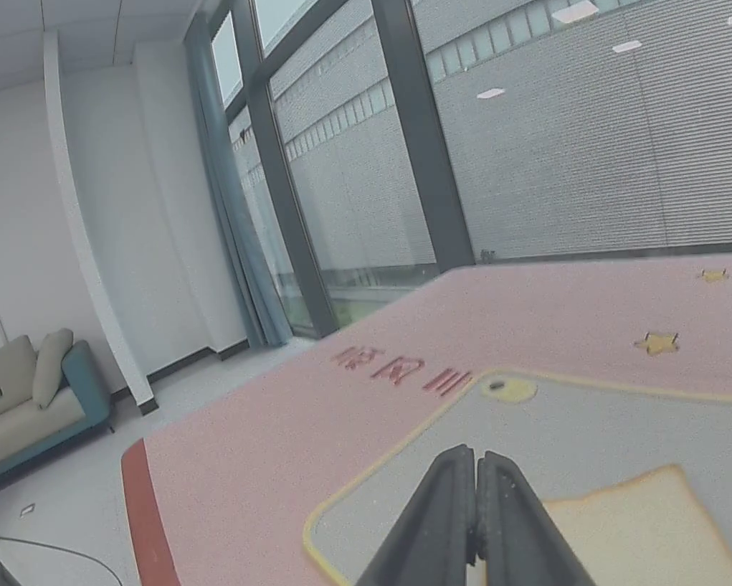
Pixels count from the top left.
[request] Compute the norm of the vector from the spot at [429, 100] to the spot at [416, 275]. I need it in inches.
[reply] 33.7 in
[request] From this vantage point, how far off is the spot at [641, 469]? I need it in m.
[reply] 0.148 m
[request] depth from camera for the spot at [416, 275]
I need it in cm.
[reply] 190.4 cm
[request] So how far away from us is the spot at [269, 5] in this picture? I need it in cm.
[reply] 214.1 cm
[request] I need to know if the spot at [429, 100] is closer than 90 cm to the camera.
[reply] No
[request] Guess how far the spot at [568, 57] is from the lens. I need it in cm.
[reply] 95.8 cm
